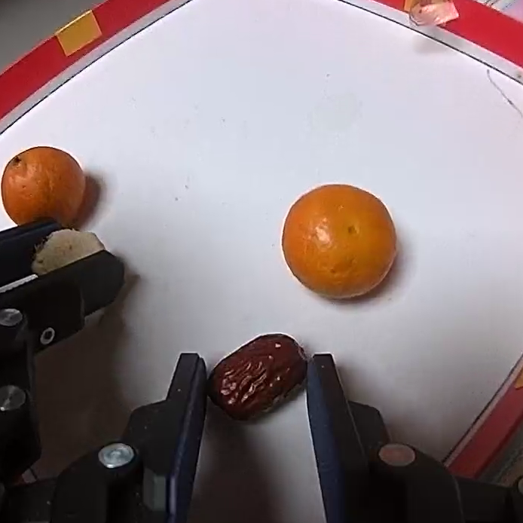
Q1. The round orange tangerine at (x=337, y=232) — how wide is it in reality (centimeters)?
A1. 3.2

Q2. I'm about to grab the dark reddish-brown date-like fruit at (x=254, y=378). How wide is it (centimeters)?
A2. 1.8

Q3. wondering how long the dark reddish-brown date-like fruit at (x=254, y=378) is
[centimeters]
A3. 2.7

